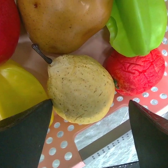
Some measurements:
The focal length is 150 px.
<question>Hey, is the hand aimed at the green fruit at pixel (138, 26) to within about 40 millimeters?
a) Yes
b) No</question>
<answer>b) No</answer>
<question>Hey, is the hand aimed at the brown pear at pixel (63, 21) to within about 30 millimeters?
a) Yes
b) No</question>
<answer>b) No</answer>
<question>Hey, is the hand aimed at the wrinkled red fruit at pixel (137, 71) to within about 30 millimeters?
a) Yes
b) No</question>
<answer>b) No</answer>
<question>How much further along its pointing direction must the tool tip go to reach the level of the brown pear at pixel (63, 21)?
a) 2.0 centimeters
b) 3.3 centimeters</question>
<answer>a) 2.0 centimeters</answer>
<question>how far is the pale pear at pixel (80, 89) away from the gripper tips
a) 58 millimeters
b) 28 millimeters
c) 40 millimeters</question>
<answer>b) 28 millimeters</answer>
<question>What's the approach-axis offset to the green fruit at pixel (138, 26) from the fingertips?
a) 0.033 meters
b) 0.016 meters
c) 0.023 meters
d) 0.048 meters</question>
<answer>a) 0.033 meters</answer>
